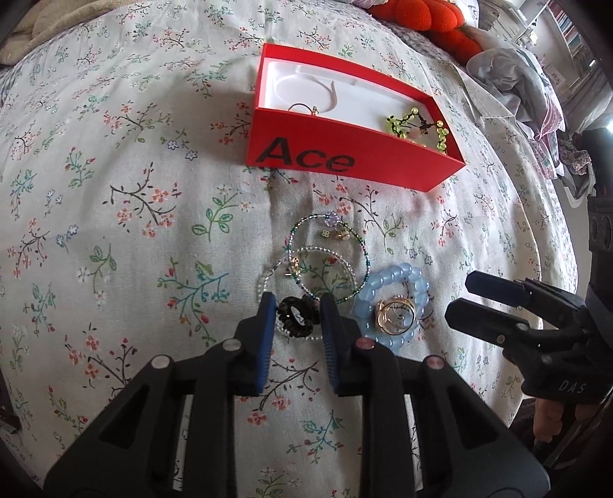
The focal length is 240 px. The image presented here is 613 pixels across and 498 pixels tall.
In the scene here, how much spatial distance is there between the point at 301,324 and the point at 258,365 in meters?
0.058

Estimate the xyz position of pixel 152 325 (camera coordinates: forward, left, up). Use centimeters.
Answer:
(11.6, 8.6, -5.1)

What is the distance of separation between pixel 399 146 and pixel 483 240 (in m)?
0.179

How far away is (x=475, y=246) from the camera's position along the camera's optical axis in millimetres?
209

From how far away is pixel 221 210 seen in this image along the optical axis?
150 mm

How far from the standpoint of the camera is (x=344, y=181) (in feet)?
0.602

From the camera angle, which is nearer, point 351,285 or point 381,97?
point 351,285

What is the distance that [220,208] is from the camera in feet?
0.494

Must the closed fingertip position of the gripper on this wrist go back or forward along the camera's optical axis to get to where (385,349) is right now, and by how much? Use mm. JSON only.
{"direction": "back", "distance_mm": 57}

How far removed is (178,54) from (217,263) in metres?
0.288

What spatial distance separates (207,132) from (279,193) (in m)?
0.080

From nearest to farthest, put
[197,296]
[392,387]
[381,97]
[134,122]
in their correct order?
[392,387]
[197,296]
[134,122]
[381,97]

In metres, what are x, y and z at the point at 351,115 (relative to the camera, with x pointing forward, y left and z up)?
(0.164, -0.044, 0.100)

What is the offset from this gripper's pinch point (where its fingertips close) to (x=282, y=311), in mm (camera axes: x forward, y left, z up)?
(-1, 8, -5)

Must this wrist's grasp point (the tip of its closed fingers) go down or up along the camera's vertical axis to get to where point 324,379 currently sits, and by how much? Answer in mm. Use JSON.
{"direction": "down", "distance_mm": 54}

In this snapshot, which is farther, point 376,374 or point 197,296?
point 197,296

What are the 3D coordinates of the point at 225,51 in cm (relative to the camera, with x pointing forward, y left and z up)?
(22.9, 9.4, 25.5)

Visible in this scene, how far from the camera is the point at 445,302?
0.556 ft

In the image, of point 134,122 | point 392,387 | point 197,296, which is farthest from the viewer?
point 134,122

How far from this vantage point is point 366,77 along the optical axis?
0.172 m

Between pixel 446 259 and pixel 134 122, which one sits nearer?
pixel 134 122

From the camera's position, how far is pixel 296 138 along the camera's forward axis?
0.458 ft

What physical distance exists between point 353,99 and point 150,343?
23.6 cm

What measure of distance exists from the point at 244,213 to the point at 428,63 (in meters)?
0.547

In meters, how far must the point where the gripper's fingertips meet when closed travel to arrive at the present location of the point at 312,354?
0.040

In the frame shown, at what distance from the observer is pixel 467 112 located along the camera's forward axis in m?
0.353

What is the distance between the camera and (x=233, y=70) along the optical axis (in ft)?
0.628
